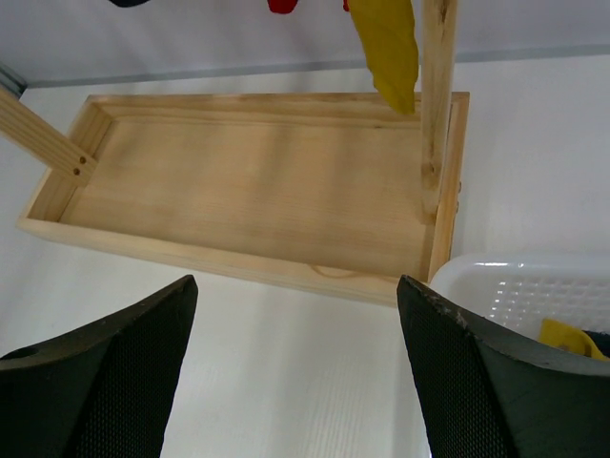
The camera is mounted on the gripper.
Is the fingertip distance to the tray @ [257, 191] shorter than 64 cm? yes
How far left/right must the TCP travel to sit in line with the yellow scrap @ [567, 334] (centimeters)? right 21.0 cm
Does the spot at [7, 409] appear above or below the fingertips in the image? below
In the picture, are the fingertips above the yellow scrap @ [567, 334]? yes
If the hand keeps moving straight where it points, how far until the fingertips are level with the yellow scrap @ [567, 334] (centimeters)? 4.4 cm
